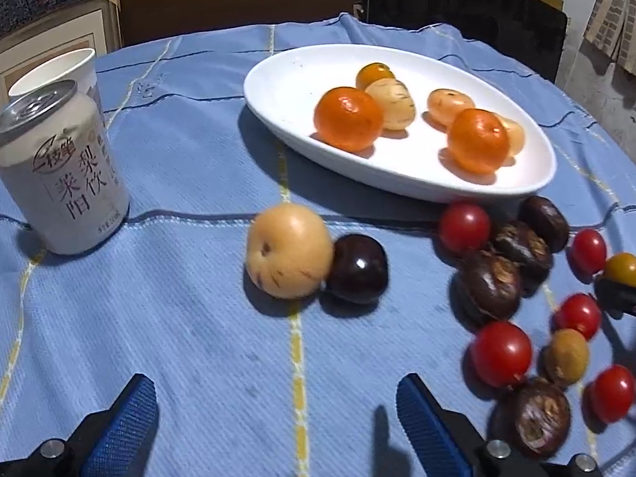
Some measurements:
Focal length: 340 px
**Question:** If I tell someone standing where the camera is to look right of the pale yellow fruit at [287, 241] to find the cup, is that correct advice?
**Answer:** no

**Question:** After the wrist spins the camera half a turn around its viewing axis, where would the cup be relative to the orange at [346, 113]: right or left?
**Answer:** right

